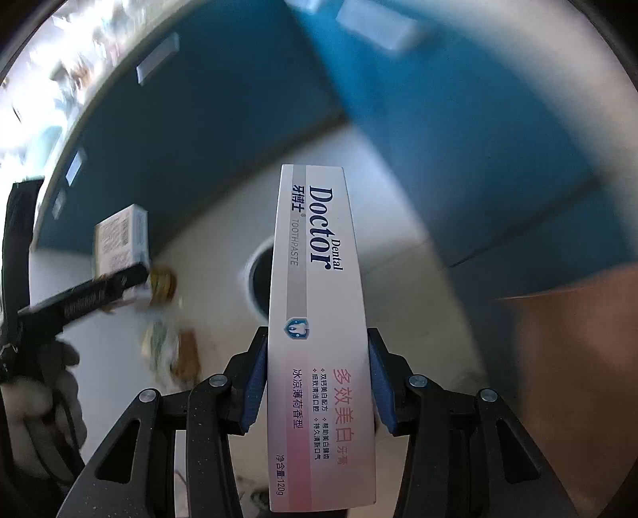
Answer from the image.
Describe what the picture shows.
A black two-fingered gripper holds a white and pink toothpaste box above a pale tiled floor, with blue cabinets, a cluttered counter and a gloved hand around it.
I'm checking: the surface at <431, 68> further than 30 centimetres from the camera? (yes/no)
No
Find the depth of the surface at <403, 292>. I need it in cm. Number only.
71
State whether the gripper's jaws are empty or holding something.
Holding something
